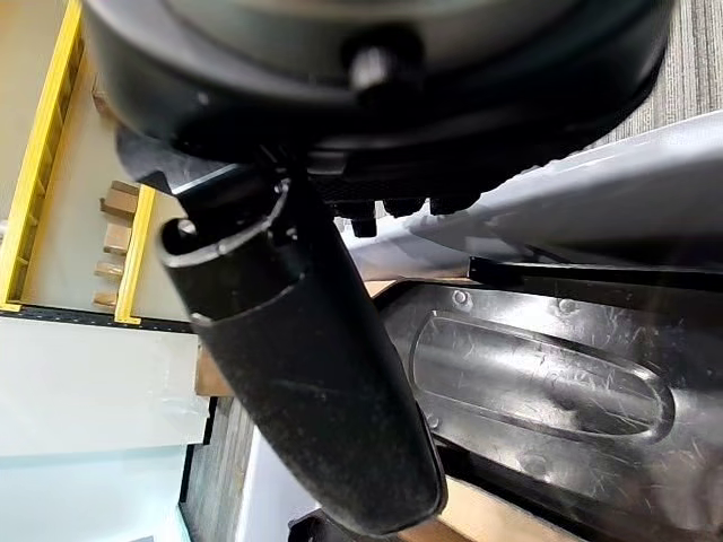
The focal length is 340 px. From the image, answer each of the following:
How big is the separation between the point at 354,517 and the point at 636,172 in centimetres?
14.3

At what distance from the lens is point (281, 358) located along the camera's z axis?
61mm

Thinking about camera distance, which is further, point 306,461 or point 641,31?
point 306,461

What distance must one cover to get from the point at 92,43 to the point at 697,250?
0.212m

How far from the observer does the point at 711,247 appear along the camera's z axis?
0.143 metres

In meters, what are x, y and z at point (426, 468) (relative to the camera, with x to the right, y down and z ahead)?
(0.015, 0.041, 0.076)

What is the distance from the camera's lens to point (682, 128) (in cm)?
10.7

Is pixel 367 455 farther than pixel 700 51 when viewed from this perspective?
No

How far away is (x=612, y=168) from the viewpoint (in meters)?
0.125

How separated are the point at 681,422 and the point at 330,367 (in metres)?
0.192

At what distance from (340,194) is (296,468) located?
6.0cm

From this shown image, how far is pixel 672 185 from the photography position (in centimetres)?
11.9

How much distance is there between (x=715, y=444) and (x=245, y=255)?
0.217m

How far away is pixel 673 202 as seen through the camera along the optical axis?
0.413ft

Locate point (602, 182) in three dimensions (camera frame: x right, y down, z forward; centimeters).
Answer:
(9.3, -3.9, 13.1)

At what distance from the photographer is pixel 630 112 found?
63 mm

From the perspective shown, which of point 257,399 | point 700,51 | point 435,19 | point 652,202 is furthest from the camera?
point 700,51

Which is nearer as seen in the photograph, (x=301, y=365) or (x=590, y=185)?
(x=301, y=365)

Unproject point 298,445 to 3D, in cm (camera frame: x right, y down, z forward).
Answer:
(-1.2, 3.2, 6.7)

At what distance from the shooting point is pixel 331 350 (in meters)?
0.062

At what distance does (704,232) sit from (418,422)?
14.8 cm

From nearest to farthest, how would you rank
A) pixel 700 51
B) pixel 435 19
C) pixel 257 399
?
pixel 435 19
pixel 257 399
pixel 700 51

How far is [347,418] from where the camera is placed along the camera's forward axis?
6.5 centimetres
